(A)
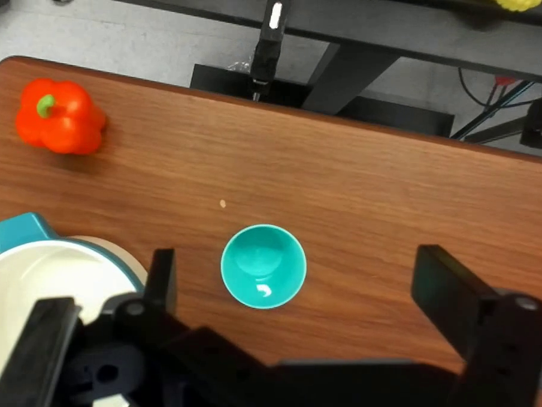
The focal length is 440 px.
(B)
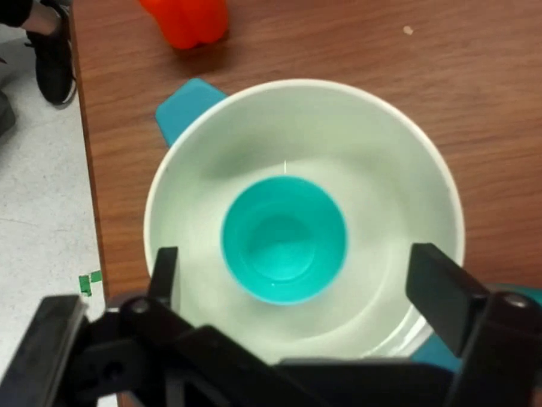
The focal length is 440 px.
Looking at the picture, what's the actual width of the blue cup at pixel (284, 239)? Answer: Around 6.1 centimetres
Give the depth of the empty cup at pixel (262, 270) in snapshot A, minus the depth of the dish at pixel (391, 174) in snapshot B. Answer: 12.0 centimetres
